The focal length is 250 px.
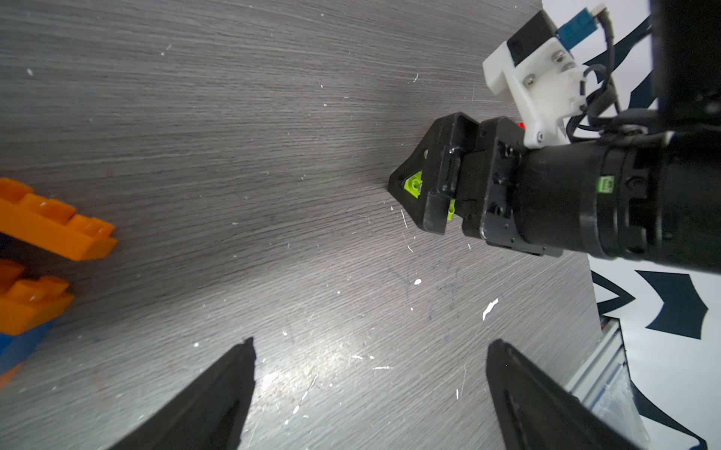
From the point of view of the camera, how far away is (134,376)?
131 mm

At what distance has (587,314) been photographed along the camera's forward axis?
411 mm

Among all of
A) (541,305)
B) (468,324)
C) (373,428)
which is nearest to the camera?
(373,428)

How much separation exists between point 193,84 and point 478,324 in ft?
1.039

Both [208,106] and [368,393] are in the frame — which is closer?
[208,106]

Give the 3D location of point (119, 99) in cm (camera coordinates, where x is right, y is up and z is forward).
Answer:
(-13.5, 6.0, 13.8)

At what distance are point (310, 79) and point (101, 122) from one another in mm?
128

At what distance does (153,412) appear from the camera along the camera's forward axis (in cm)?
13.4

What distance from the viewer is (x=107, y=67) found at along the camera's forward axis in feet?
0.448

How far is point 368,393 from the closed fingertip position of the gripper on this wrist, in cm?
13.0

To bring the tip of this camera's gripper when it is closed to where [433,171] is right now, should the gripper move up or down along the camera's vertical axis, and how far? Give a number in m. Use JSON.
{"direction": "up", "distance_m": 0.076}

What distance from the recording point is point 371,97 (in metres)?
0.226

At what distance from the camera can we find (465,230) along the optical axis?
140 mm

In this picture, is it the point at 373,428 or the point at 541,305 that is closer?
the point at 373,428

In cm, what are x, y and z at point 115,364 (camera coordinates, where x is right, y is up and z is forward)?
(-12.7, -7.0, 12.8)

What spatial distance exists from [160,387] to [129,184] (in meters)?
0.105

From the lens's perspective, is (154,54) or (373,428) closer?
(154,54)

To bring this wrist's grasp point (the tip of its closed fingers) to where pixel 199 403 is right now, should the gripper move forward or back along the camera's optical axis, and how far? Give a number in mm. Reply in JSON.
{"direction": "back", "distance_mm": 28}

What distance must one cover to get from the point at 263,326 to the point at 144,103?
5.60 inches

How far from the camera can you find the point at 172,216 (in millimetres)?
145

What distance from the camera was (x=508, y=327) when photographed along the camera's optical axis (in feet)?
0.978

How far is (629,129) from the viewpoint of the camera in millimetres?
108

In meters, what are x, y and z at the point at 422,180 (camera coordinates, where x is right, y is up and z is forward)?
(0.036, 0.021, 0.157)

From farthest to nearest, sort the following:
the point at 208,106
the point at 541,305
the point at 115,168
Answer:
the point at 541,305
the point at 208,106
the point at 115,168

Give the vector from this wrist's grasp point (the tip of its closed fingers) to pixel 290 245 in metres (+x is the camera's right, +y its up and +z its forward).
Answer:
(-0.053, 0.032, 0.082)

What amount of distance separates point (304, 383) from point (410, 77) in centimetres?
26.7

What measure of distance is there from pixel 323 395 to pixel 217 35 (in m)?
0.241
